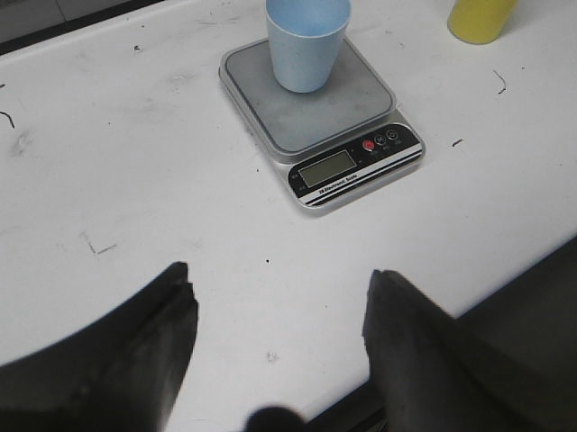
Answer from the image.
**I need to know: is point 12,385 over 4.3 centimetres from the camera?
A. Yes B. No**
A

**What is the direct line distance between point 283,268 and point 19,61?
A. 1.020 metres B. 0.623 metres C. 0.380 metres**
C

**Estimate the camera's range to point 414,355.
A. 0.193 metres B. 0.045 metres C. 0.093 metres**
C

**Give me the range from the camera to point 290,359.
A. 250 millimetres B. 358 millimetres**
B

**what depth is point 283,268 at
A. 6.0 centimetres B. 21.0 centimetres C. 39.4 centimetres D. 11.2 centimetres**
C

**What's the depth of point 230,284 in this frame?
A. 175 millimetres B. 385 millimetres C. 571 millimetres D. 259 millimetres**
B

